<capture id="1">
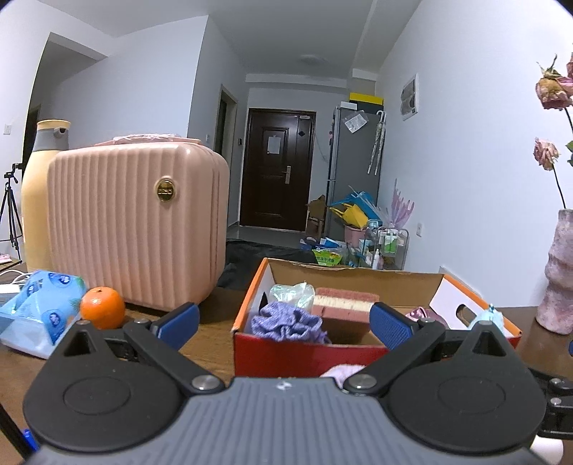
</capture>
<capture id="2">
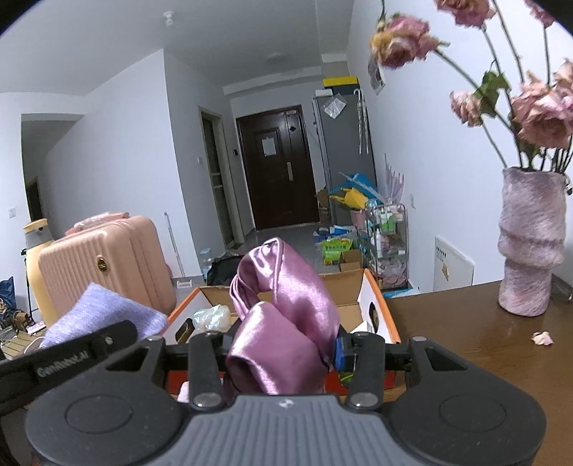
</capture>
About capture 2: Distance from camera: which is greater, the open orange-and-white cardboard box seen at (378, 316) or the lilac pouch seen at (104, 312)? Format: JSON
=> {"value": "open orange-and-white cardboard box"}
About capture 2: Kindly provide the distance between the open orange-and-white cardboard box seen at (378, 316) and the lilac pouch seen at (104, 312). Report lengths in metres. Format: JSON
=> {"value_m": 0.32}
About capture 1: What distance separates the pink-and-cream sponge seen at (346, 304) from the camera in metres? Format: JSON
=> {"value_m": 0.27}
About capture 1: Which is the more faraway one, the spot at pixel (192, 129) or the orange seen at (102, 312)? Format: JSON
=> {"value": "spot at pixel (192, 129)"}
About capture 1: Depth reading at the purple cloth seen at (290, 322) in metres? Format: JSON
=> {"value_m": 0.21}
